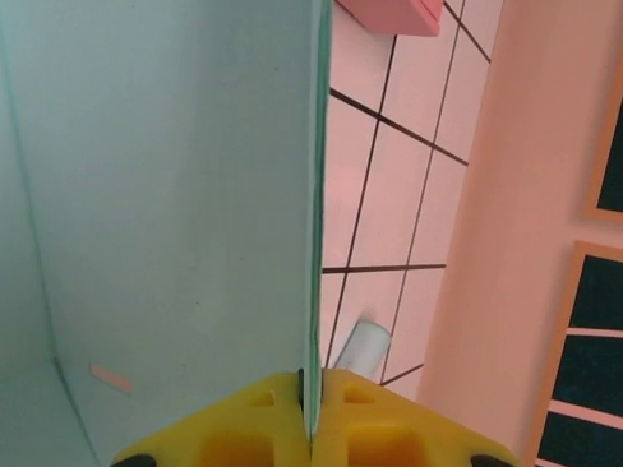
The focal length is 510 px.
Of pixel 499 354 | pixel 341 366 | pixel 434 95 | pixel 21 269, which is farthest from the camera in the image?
pixel 499 354

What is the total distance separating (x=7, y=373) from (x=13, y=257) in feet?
0.14

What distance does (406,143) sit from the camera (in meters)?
0.36

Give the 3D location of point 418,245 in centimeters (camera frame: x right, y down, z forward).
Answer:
(8.8, 1.0, 42.3)

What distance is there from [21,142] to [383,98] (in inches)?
8.69

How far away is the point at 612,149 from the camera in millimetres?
458

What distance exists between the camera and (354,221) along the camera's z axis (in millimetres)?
321

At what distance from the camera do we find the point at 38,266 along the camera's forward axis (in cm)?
17.0

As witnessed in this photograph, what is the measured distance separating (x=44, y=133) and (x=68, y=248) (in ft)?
0.13

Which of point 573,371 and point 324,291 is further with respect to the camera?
point 573,371

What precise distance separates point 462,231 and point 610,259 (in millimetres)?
130

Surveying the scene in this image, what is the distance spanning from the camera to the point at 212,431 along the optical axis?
7.0 cm

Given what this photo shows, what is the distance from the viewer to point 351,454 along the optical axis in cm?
7.0

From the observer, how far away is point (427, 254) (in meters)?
0.45

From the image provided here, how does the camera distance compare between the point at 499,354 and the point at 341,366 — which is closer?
the point at 341,366

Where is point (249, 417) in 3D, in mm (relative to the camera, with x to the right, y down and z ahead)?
(-9, 27, 74)

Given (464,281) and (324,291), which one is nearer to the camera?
(324,291)

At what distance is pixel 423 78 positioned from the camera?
0.36 metres

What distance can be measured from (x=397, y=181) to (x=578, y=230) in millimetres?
216

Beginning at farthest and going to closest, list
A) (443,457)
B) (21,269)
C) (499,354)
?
1. (499,354)
2. (21,269)
3. (443,457)

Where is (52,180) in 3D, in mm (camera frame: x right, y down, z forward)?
(-83, -17, 158)

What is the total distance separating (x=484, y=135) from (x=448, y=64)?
0.13 meters

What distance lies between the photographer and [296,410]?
0.08 metres
